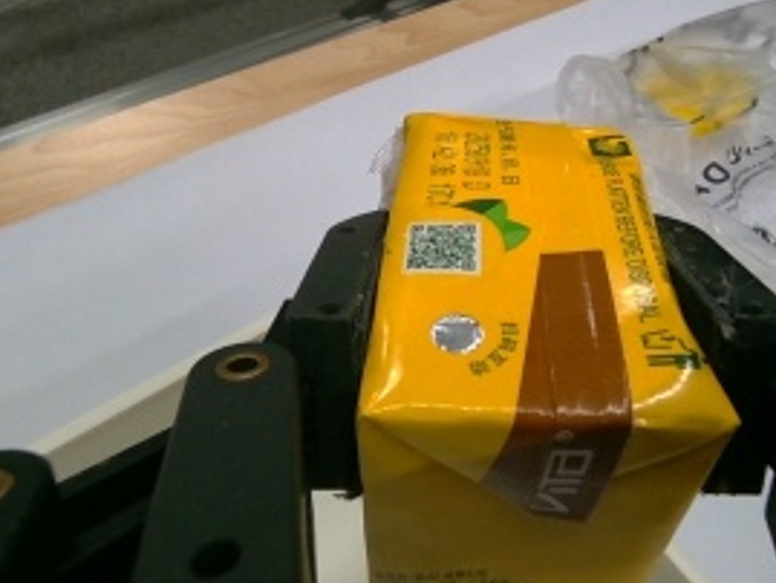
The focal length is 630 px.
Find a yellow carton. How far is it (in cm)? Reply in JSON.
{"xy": [546, 419], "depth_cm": 6.6}
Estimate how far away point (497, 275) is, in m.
0.079
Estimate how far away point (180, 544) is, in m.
0.049
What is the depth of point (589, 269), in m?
0.081
